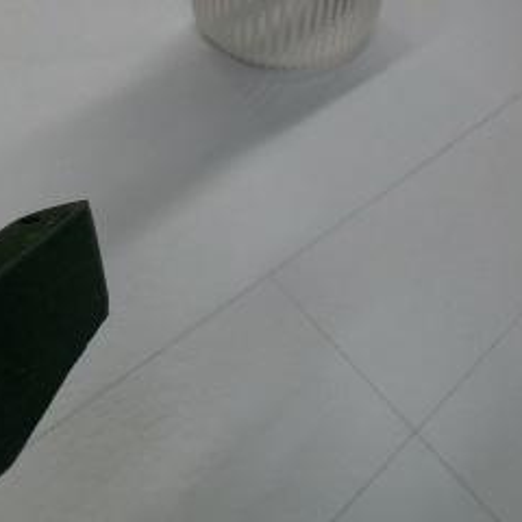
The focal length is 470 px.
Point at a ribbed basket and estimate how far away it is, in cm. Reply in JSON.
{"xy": [288, 27], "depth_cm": 26.1}
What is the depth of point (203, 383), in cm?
18.9
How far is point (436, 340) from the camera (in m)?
0.21
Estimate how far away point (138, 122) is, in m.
0.25
